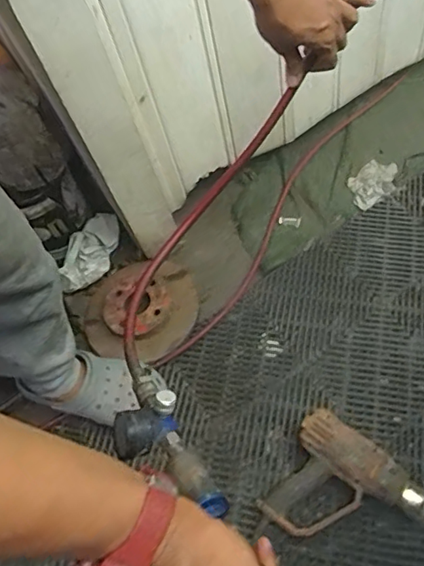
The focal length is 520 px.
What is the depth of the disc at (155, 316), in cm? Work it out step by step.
Edges: (83, 312), (198, 312)
Real size ≈ 23.3 cm
Apparent size = 198 - 83 = 115 px
Depth = focal length · real size / apparent size = 520 · 23.3 / 115 = 105.4 cm
